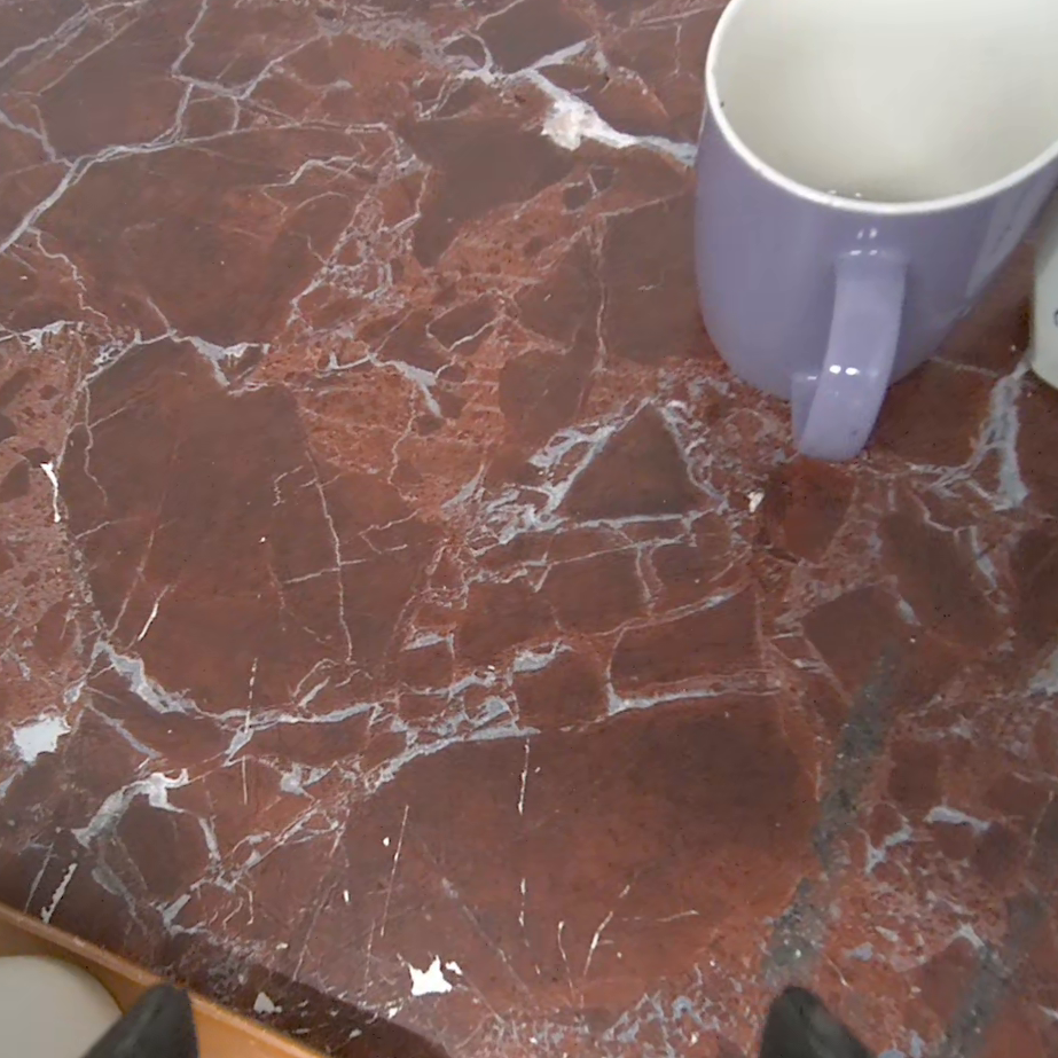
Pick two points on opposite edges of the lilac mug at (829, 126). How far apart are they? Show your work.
True size ≈ 8.7 cm
Opposite edges: (710, 40), (1008, 255)
Apparent size = √((1008 - 710)² + (255 - 40)²) = 367 px
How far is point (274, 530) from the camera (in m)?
0.28
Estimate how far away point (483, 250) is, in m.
0.29
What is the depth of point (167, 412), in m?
0.30
